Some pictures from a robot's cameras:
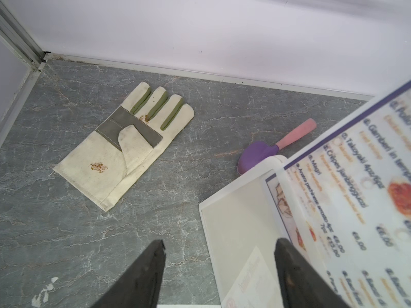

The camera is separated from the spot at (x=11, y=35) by 40 cm.
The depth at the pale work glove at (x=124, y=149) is 35 cm.
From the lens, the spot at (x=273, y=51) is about 40 cm away.
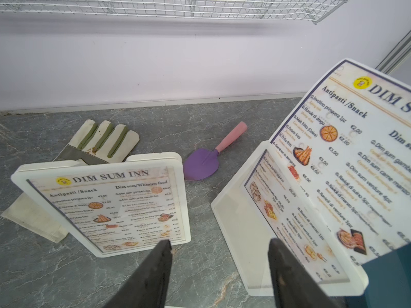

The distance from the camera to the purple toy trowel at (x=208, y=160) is 44 cm.
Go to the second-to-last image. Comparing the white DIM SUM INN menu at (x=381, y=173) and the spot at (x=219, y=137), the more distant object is the spot at (x=219, y=137).
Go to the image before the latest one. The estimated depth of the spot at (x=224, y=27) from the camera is 36 cm.
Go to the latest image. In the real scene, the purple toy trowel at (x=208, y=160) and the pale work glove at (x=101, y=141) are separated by 27 cm, point to point.
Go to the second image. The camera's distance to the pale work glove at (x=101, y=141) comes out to 45 cm.
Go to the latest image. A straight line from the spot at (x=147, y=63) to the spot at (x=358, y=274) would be 52 cm long.
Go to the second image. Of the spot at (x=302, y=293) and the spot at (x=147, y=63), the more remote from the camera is the spot at (x=147, y=63).
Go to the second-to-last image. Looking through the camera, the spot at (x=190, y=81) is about 44 cm away.
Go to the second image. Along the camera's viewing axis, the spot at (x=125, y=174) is 20 cm out.
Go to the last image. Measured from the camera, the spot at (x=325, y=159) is 17 cm away.
